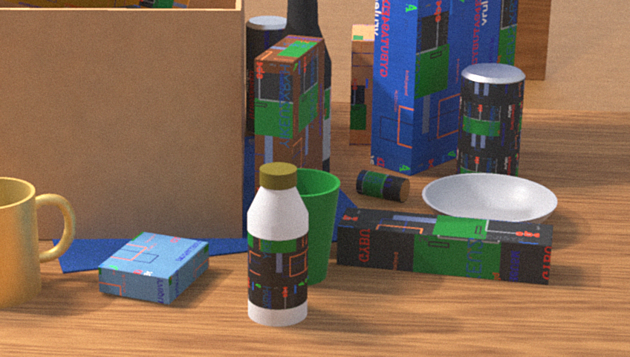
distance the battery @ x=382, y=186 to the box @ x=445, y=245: 0.18 m
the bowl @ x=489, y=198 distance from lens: 1.30 m
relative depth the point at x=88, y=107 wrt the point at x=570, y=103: -2.73 m
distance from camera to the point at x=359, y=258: 1.16 m
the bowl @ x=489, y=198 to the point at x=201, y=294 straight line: 0.35 m
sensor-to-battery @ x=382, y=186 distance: 1.30 m
